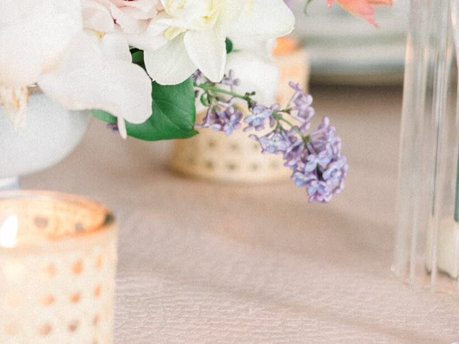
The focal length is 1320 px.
Query: Are the camera and the lit candle @ column 26, row 270 more than 0.4 m apart? Write 1 for yes and 0 for no.
Result: 1
Query: Please determine how far apart the lit candle @ column 26, row 270 and the lilac sprig @ column 280, row 133 are. Use a full sentence.
Result: Measured point to point, the lit candle @ column 26, row 270 and the lilac sprig @ column 280, row 133 are 0.231 m apart.
Query: How far does the camera sit from the spot at column 318, row 153? Use a full sentence.
Result: From the viewpoint of this photo, the spot at column 318, row 153 is 0.758 m away.
Query: Along the viewing direction, how far away is the lilac sprig @ column 280, row 133? Use a full sentence.
Result: In this image, the depth of the lilac sprig @ column 280, row 133 is roughly 0.773 m.
Query: From the camera, how far is the spot at column 204, row 151? Use a full sentence.
Result: Relative to the camera, the spot at column 204, row 151 sits at a depth of 1.017 m.
Query: Estimate the camera's range to the spot at column 179, row 66. Use a full sentence.
Result: The spot at column 179, row 66 is at a depth of 0.721 m.
Query: Check whether the distance from the camera to the spot at column 313, row 146 is below 1.1 m. Write 1 for yes and 0 for no.
Result: 1
